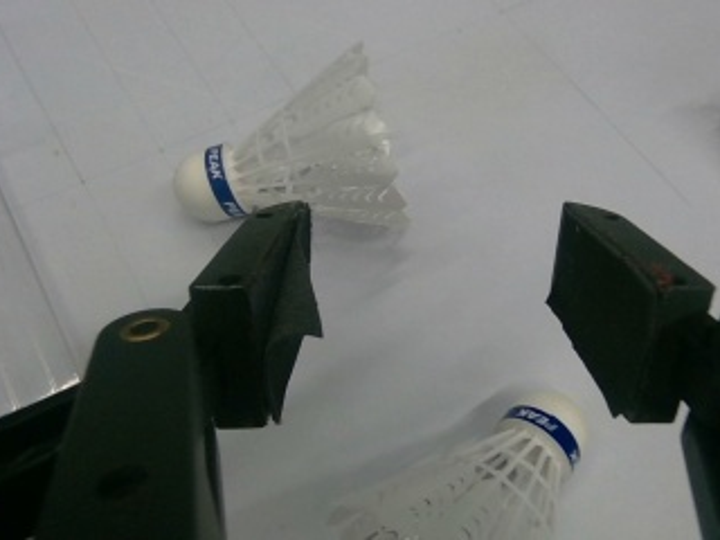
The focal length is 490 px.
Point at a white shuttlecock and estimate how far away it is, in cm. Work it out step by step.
Position in the image: (316, 158)
Endpoints: (176, 194), (388, 133)
Size in the image = √((388 - 176)² + (194 - 133)²) = 221 px
Actual size ≈ 7.9 cm
Distance from the camera = focal length × actual size / size in the image = 490 × 7.9 / 221 = 17.5 cm
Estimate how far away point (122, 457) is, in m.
0.053
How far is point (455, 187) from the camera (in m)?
0.206
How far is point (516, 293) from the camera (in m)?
0.190
